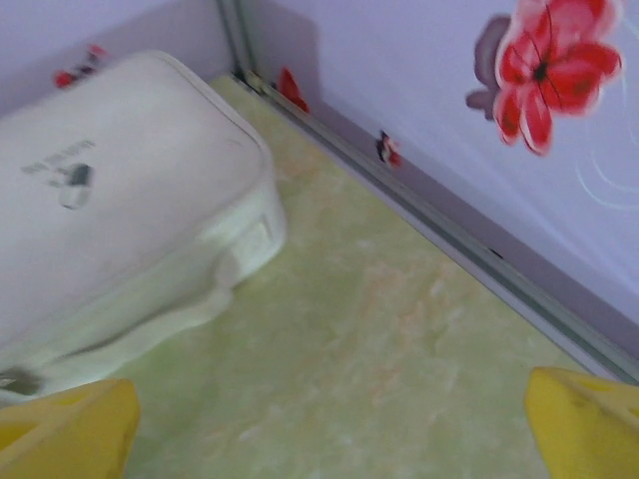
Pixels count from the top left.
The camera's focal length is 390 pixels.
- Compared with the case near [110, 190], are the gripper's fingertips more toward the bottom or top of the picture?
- bottom
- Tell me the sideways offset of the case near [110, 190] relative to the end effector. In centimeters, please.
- left: 15.4 cm
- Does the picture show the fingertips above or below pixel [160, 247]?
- below
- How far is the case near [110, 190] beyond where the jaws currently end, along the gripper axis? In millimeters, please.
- ~197 mm
